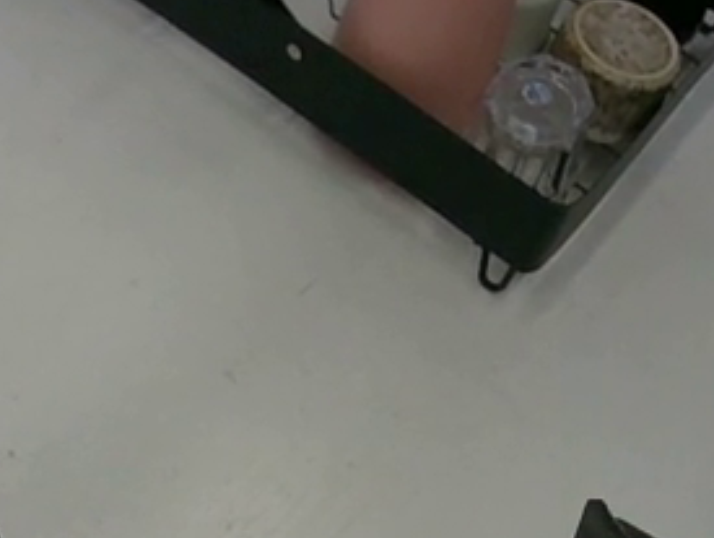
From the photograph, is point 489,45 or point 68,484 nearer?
point 68,484

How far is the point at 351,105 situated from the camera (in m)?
0.50

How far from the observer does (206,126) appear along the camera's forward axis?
1.775ft

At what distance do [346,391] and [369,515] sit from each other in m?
0.06

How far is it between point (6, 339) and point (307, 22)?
9.92 inches

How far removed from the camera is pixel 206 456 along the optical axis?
0.43 metres

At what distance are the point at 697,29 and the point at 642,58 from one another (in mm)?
103

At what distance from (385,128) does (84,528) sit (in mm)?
232

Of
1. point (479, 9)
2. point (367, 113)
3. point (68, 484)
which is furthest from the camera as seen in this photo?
point (367, 113)

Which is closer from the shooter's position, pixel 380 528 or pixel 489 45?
pixel 380 528

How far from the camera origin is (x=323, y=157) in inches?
21.48

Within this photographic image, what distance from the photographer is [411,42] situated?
1.554 ft

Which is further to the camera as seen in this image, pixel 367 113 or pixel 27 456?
pixel 367 113

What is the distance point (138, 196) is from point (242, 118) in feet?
0.26

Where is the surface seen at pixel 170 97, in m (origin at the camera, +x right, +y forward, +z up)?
(-0.099, 0.548, 0.089)

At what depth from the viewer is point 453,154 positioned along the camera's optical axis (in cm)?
47.7

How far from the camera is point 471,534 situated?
43.6 centimetres

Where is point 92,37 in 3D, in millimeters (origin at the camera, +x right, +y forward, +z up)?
(-143, 561, 123)

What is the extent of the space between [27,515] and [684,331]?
0.34 m

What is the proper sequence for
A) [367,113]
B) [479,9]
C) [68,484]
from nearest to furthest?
[68,484] → [479,9] → [367,113]

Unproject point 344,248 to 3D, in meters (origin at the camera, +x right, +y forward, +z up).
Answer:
(-0.007, 0.513, 0.009)

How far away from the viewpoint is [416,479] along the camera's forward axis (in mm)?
447

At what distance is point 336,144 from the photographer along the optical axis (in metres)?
0.55
